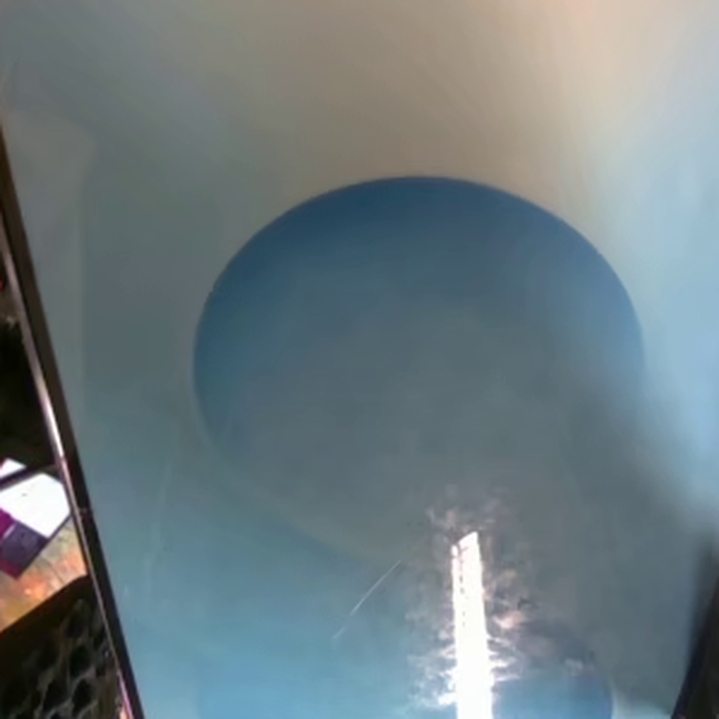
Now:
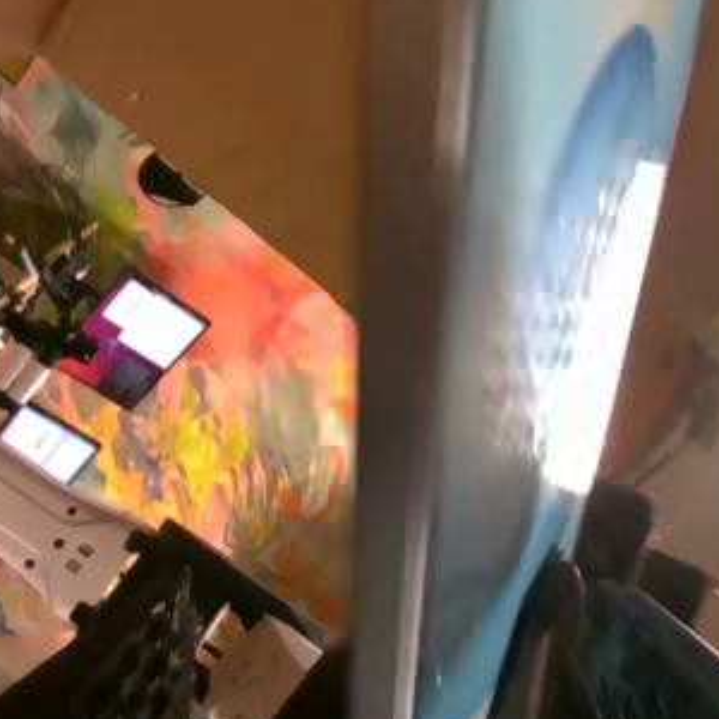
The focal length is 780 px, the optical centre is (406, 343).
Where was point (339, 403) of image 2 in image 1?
hidden
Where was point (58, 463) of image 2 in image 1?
[45, 512]
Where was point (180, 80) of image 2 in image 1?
hidden
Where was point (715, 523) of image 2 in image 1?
hidden
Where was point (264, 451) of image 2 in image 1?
hidden
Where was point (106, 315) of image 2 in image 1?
hidden
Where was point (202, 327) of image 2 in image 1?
hidden
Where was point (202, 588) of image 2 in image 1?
moved
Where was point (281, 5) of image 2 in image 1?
hidden
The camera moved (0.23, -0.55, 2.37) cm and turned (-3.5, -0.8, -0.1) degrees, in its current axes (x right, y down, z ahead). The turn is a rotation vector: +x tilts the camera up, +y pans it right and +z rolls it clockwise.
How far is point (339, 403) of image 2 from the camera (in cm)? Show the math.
In image 1: hidden, so can't triangulate
Depth by eye ≈ 283.6 cm
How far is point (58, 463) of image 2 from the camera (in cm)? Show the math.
In image 1: (45, 512)
Lens distortion: small
Without the rotation = (45, 512) rotated by (3.5, 0.8, 0.1) degrees = (62, 461)
Disparity in x = 62 - 58 = 4 px, too small to triangulate
Depth by eye ≈ 270.9 cm
